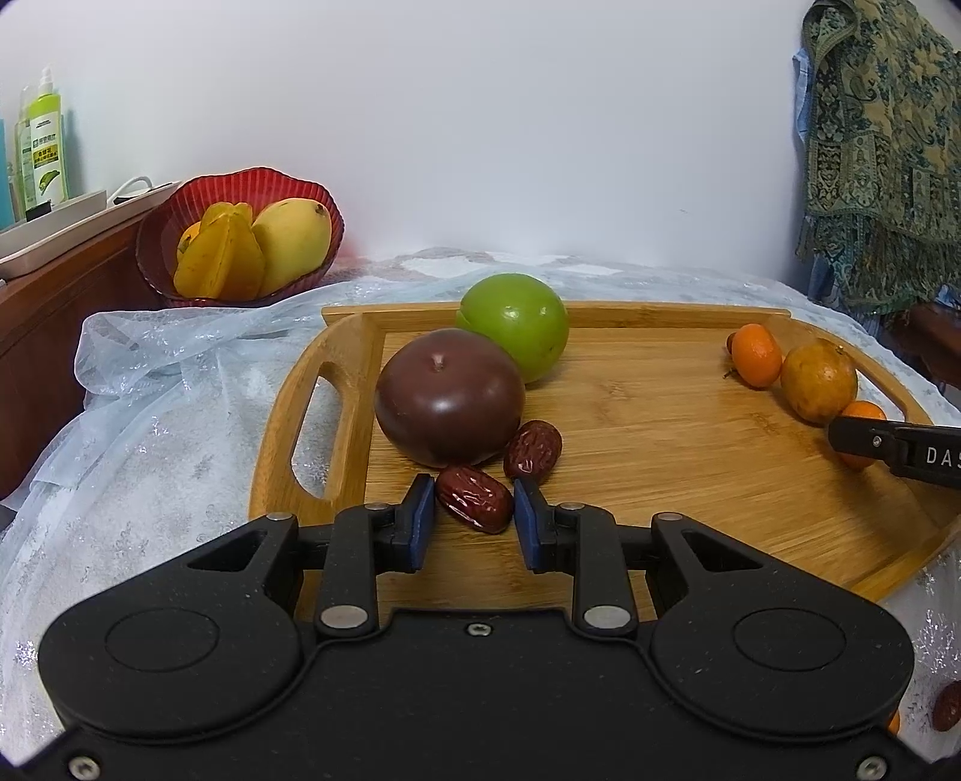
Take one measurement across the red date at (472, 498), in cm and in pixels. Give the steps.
Real size ≈ 1.9 cm
Edge pixels: (460, 519), (488, 475)
Apparent size = sqrt((488 - 460)^2 + (519 - 475)^2) = 52 px
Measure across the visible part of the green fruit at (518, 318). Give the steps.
Real size ≈ 5.7 cm
Edge pixels: (476, 283), (560, 354)
Apparent size = sqrt((560 - 476)^2 + (354 - 283)^2) = 110 px
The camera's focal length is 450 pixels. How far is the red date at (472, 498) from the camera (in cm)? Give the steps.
Depth = focal length * real size / apparent size = 450 * 1.9 / 52 = 16.4 cm
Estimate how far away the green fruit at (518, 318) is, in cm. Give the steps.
Depth = focal length * real size / apparent size = 450 * 5.7 / 110 = 23.3 cm
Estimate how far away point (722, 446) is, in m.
0.205
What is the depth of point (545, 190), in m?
0.550
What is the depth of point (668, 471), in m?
0.192
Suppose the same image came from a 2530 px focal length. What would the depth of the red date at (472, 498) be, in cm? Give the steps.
Depth = focal length * real size / apparent size = 2530 * 1.9 / 52 = 92.4 cm
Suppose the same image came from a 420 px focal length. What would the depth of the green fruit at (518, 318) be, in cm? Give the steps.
Depth = focal length * real size / apparent size = 420 * 5.7 / 110 = 21.8 cm
